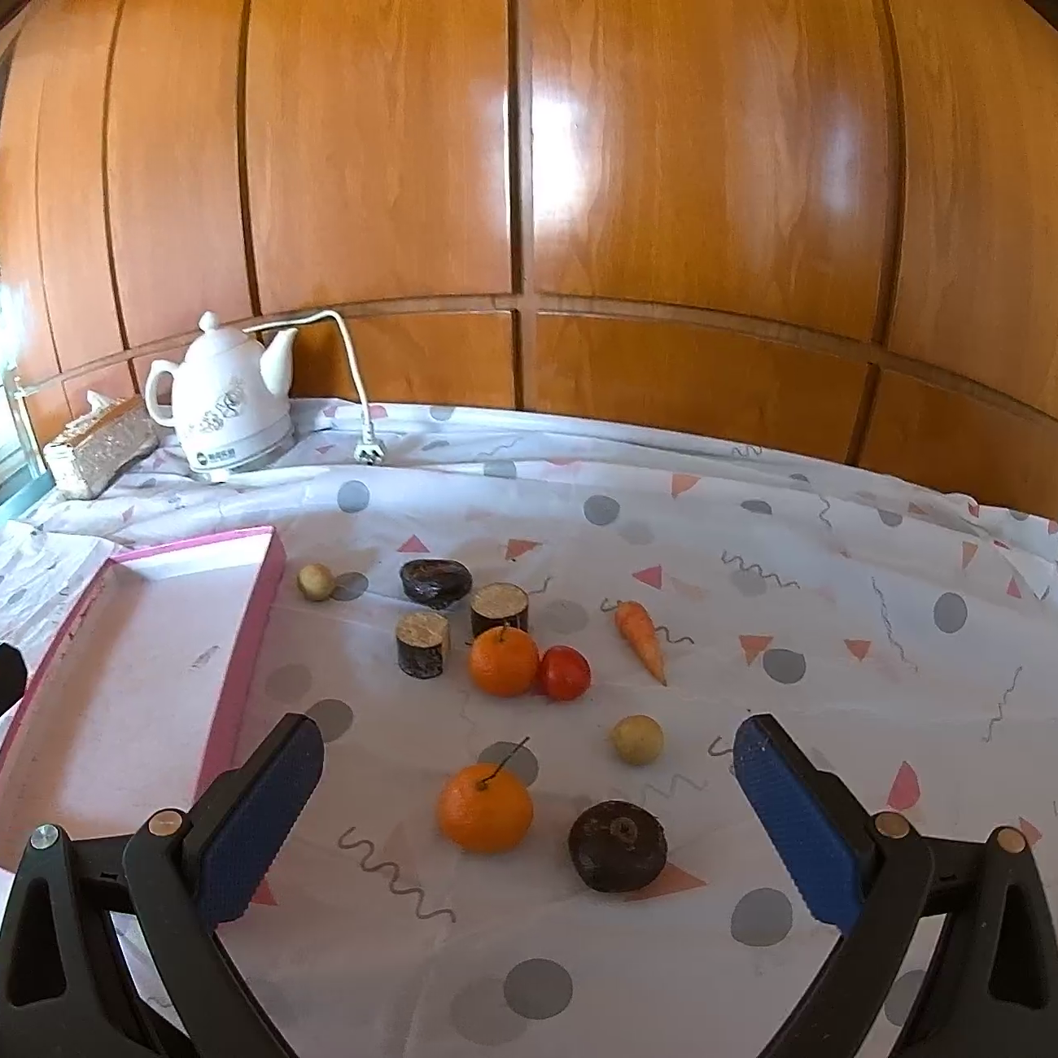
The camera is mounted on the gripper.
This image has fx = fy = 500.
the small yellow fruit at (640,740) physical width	25 mm
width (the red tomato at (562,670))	29 mm
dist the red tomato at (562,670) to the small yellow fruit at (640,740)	58 mm
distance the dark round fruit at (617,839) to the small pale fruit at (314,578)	255 mm
